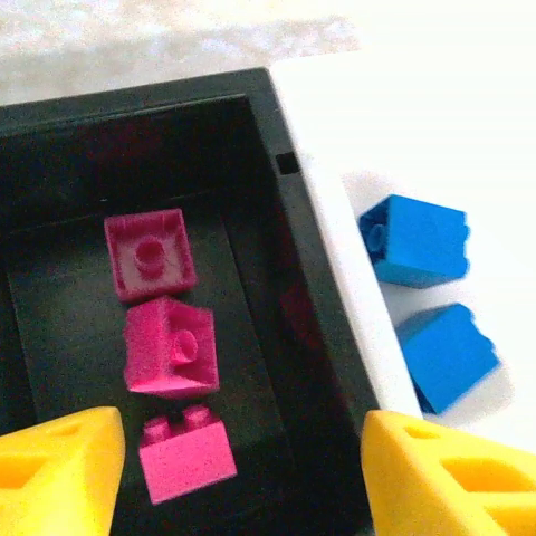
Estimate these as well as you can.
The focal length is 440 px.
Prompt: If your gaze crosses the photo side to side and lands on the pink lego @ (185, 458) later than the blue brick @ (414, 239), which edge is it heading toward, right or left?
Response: left

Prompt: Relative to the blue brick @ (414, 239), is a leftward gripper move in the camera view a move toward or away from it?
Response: away from

